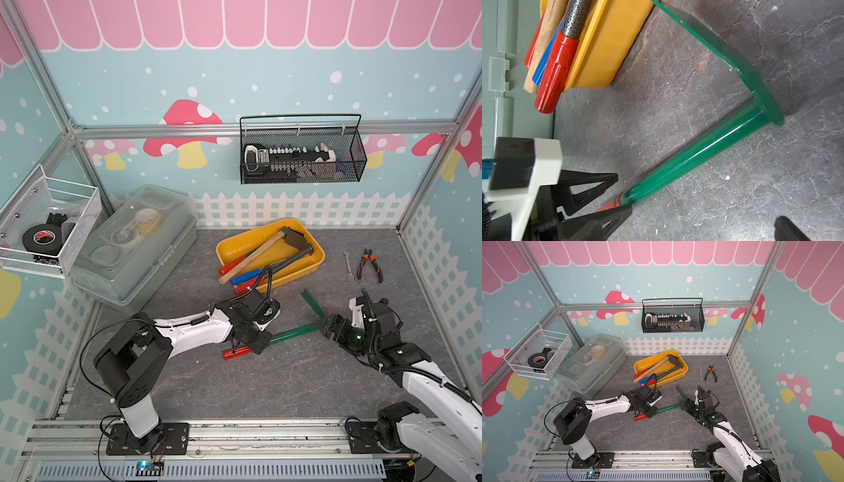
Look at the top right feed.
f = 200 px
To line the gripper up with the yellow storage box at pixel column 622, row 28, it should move 0.082 meters to the left and 0.076 meters up.
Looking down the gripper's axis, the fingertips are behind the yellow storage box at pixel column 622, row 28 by 0.205 meters.
